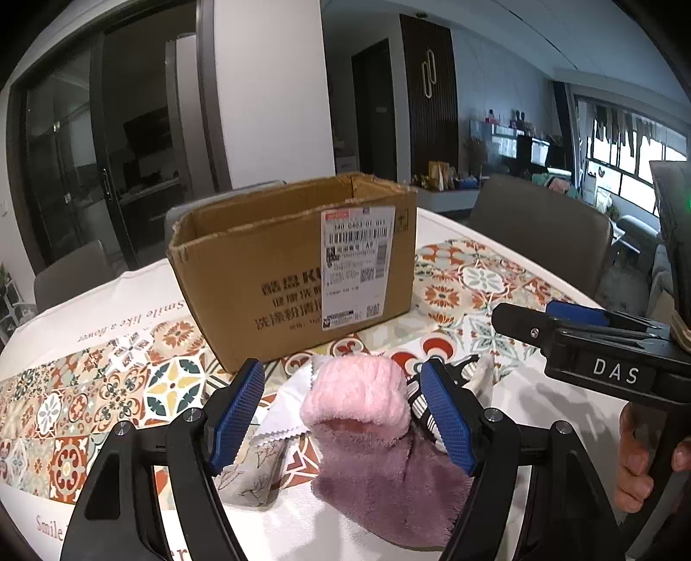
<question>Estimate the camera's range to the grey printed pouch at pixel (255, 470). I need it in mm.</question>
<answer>about 150 millimetres</answer>
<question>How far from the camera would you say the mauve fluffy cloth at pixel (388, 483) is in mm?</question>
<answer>about 145 millimetres</answer>
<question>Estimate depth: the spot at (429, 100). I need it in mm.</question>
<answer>about 2005 millimetres</answer>
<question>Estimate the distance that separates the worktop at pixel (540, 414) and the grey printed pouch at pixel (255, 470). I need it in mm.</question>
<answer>about 249 millimetres</answer>
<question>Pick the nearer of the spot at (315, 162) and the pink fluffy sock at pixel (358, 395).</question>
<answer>the pink fluffy sock at pixel (358, 395)</answer>
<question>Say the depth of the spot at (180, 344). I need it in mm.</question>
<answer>about 300 millimetres</answer>
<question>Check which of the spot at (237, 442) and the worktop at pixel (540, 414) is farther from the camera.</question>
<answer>the worktop at pixel (540, 414)</answer>
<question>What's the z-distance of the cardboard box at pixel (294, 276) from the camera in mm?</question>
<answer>about 226 millimetres</answer>
